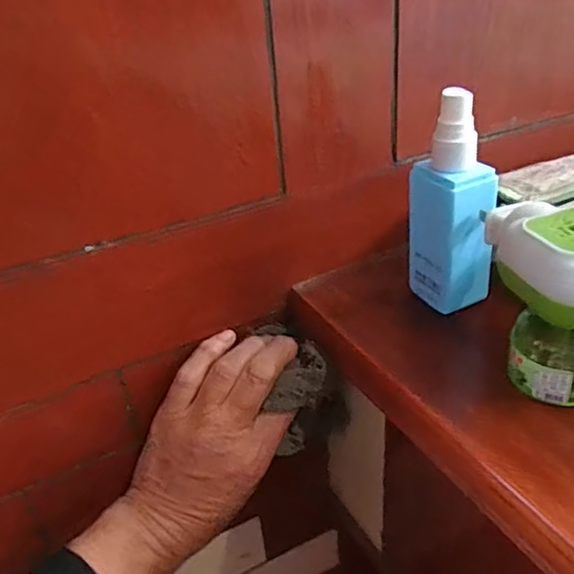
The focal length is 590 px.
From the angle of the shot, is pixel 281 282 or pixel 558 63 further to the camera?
pixel 558 63

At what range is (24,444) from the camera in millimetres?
355

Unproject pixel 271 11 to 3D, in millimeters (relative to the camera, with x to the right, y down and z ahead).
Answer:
(-8, -144, 309)

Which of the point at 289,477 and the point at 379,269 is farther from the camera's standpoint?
the point at 289,477

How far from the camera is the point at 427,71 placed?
64.8cm

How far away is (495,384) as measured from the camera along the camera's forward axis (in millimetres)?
298

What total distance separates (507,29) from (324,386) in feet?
1.524

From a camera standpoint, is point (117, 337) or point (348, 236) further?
point (348, 236)

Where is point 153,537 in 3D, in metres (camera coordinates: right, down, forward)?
(-0.078, 0.147, 0.348)

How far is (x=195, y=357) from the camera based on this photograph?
1.191ft

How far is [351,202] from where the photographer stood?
0.381 metres

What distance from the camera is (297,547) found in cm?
51.2

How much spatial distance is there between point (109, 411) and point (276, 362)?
0.108 metres

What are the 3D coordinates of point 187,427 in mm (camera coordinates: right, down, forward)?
(-59, 84, 354)

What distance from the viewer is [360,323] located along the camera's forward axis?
1.148 ft

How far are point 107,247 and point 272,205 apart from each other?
100 millimetres

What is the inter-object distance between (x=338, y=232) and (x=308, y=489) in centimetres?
22.4

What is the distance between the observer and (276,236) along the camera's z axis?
0.369 m

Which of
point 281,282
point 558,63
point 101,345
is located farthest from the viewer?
point 558,63

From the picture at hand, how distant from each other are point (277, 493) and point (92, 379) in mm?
191

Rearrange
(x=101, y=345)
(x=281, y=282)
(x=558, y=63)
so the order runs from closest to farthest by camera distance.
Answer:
1. (x=101, y=345)
2. (x=281, y=282)
3. (x=558, y=63)

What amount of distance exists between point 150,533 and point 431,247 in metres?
0.235

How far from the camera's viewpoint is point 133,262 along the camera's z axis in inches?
13.03
